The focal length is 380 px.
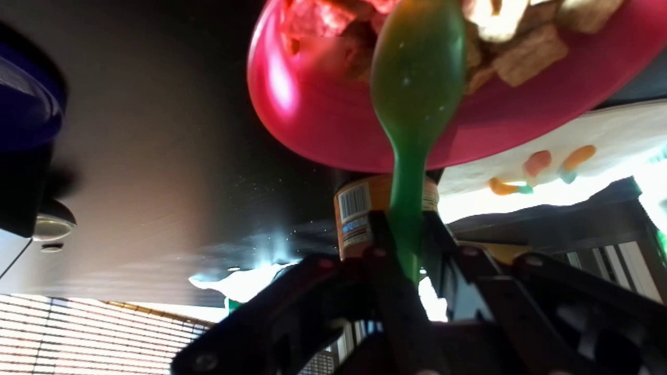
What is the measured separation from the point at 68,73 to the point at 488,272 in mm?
181

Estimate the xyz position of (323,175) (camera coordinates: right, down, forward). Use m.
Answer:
(-0.009, -0.011, 0.276)

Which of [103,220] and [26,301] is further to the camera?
[26,301]

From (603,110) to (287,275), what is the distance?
221 millimetres

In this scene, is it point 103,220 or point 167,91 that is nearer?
point 167,91

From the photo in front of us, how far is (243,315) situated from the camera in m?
0.096

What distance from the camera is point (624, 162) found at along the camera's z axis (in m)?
0.300

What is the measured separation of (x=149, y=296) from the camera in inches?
24.53

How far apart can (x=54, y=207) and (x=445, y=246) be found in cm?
25.5

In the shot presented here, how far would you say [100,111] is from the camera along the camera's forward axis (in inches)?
7.37

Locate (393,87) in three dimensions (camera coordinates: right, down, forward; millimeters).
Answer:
(21, -37, 138)

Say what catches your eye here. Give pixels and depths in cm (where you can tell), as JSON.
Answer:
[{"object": "green spoon", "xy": [412, 177], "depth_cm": 14.7}, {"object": "pink bowl", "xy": [333, 130]}]

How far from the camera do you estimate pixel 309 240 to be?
42.0 cm

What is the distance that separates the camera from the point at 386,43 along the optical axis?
135 millimetres

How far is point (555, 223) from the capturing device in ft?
1.505

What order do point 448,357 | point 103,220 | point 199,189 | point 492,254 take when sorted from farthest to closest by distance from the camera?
1. point 492,254
2. point 103,220
3. point 199,189
4. point 448,357

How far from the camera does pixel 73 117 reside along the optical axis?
0.189 m

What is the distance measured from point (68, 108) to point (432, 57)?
0.169m
